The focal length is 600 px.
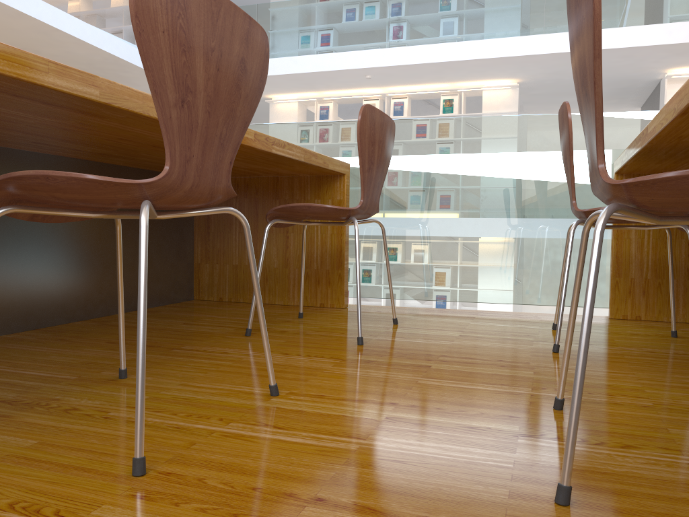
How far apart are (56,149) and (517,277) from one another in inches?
68.6

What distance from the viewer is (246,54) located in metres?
1.03

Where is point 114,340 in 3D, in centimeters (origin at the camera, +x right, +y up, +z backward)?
(-66, -24, -171)

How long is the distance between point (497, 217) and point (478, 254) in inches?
6.7

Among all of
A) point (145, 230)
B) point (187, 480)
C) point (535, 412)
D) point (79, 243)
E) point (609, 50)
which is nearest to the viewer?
point (187, 480)

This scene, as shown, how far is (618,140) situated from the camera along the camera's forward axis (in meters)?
2.32

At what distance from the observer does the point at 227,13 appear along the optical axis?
0.95m

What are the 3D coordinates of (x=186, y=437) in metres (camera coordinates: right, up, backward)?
(-0.25, -0.28, -0.93)

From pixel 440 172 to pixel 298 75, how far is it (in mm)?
5723

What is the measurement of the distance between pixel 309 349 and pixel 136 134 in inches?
28.1

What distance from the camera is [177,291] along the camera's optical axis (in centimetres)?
260

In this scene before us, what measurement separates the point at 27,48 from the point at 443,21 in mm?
5010

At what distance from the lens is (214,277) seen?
2680mm

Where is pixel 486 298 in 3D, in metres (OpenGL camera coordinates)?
(0.59, -0.17, -2.47)

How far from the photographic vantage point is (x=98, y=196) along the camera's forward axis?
863 millimetres

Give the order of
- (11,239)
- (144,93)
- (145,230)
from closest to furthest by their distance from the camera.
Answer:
(145,230) → (144,93) → (11,239)

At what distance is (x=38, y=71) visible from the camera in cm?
98

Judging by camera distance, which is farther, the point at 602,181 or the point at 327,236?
the point at 327,236

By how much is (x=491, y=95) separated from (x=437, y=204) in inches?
241

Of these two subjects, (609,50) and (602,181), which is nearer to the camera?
(602,181)

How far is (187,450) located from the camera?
0.87 m

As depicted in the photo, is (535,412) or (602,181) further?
(535,412)

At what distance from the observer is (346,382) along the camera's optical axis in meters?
1.28
